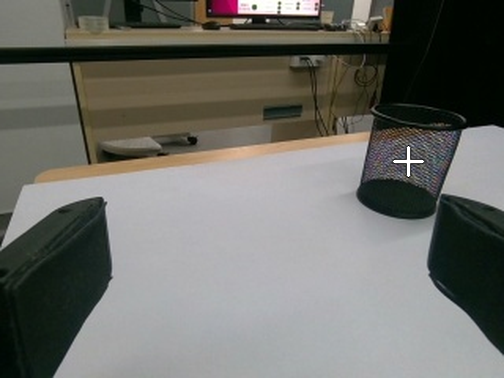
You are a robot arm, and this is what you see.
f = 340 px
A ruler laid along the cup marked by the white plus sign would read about 4.9 inches.
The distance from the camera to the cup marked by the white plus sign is 12.8 inches.
